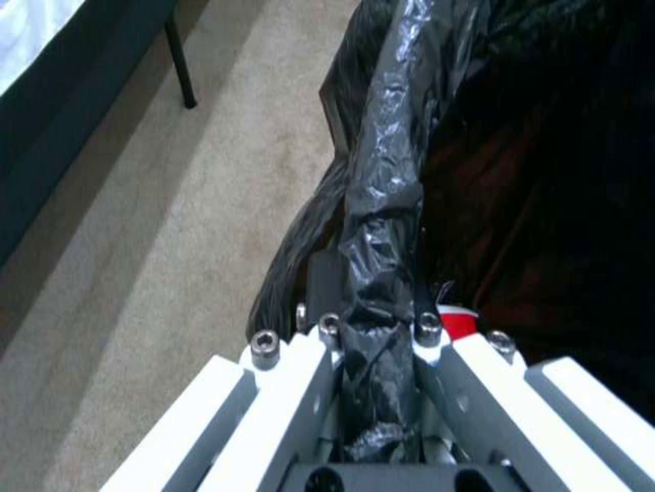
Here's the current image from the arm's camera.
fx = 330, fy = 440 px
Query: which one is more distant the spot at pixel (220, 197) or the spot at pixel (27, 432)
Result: The spot at pixel (220, 197), by depth.
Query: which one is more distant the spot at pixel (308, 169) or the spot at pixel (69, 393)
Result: The spot at pixel (308, 169), by depth.
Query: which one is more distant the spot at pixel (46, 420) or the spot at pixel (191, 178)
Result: The spot at pixel (191, 178), by depth.
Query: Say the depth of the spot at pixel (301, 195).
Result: Roughly 27.2 in from the viewpoint.
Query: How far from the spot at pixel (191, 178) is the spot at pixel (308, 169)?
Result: It comes to 9.6 in.
